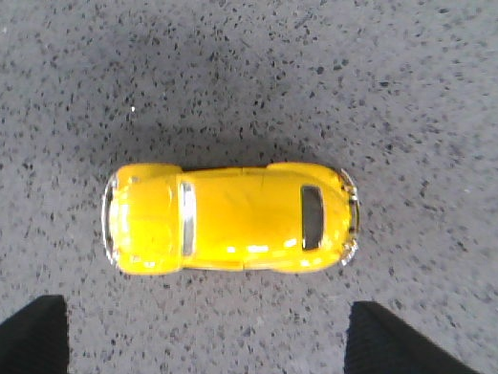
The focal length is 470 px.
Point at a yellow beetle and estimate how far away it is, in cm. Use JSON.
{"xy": [285, 217], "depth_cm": 18.5}
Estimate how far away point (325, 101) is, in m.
0.217
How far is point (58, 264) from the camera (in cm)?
22.5
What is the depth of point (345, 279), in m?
0.218
